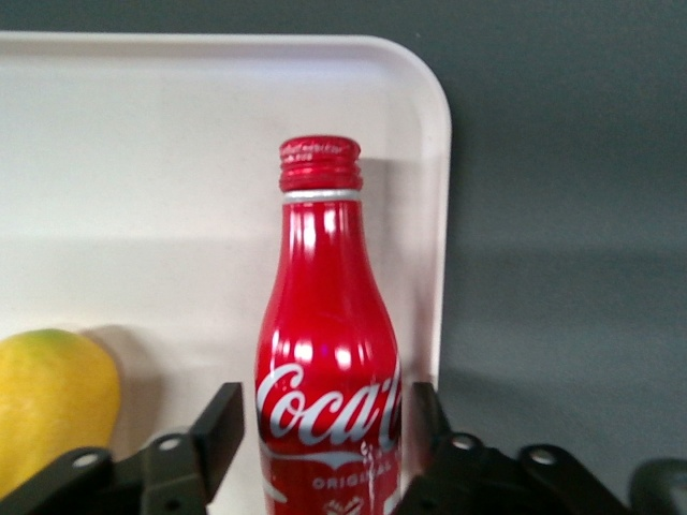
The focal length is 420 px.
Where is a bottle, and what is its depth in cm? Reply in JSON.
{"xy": [327, 369], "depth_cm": 12.7}
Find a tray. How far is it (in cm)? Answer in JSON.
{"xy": [142, 197], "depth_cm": 17.7}
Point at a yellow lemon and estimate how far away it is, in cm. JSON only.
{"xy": [58, 376], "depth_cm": 15.0}
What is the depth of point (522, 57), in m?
0.166
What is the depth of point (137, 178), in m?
0.176
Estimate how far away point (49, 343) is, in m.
0.155
